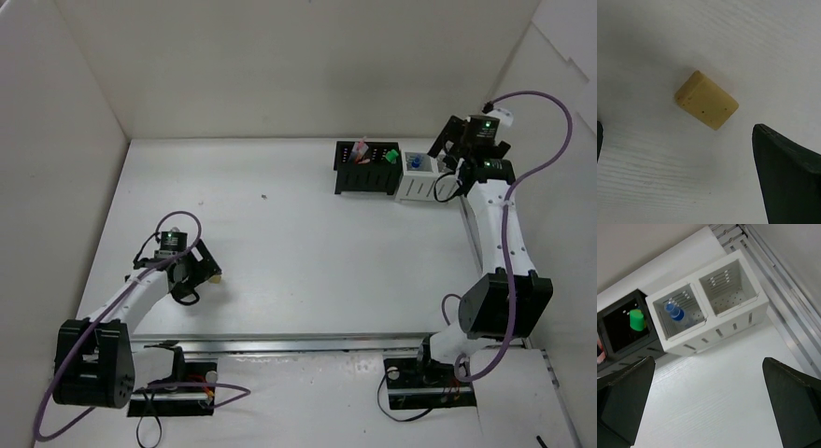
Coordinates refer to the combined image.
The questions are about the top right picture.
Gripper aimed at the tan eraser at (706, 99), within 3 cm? yes
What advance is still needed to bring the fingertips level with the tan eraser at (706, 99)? 0.012 m or so.
